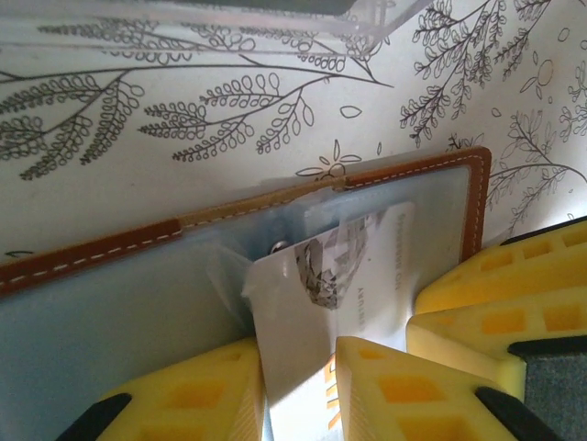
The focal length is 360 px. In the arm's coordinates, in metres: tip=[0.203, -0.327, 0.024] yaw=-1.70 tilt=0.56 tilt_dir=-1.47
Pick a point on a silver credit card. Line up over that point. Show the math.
Silver credit card: pixel (307, 294)
Going straight down, the gripper lands at: (303, 352)
Gap right in the picture ~ 0.001 m
Gap up in the picture ~ 0.018 m
Picture right, in the arm's axes = (cos(yaw), sin(yaw)) = (cos(-1.70), sin(-1.70)) = (-0.129, -0.992)
Picture up, in the arm's axes = (-sin(yaw), cos(yaw)) = (0.992, -0.129)
Move = gap right * picture right + gap up * picture up = 0.001 * (-0.129, -0.992) + 0.018 * (0.992, -0.129) = (0.018, -0.003) m
Goal = tip + move = (0.203, -0.327) + (0.018, -0.003) = (0.221, -0.330) m
Length of the move = sqrt(0.018**2 + (-0.003)**2) = 0.018 m
Already lined up (within 0.02 m)? 0.018 < 0.02, so yes
